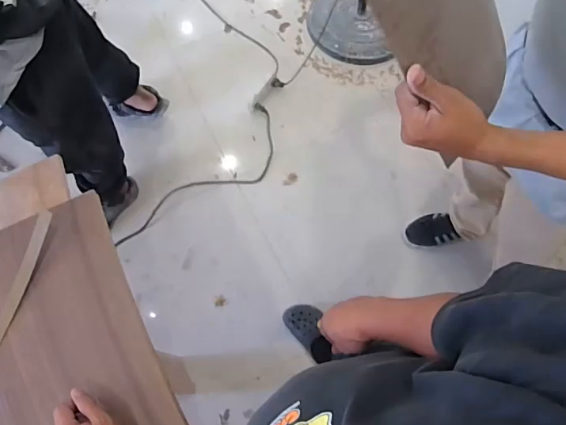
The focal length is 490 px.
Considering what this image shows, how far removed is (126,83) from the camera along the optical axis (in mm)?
1353

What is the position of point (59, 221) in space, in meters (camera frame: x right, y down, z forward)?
(-0.336, 0.023, 0.684)

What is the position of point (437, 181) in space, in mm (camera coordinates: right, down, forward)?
(529, -98, 1624)

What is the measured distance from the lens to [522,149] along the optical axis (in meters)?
0.453

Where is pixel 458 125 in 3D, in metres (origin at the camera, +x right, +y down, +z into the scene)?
(0.166, -0.079, 0.435)

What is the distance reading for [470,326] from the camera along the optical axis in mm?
382

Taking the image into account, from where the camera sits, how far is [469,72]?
0.495 m

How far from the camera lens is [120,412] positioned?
59.9 centimetres

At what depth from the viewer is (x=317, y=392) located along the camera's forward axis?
41.4cm

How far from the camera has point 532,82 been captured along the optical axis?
674 mm

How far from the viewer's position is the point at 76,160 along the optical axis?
111.9 centimetres

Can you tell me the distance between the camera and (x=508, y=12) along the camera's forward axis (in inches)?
48.81
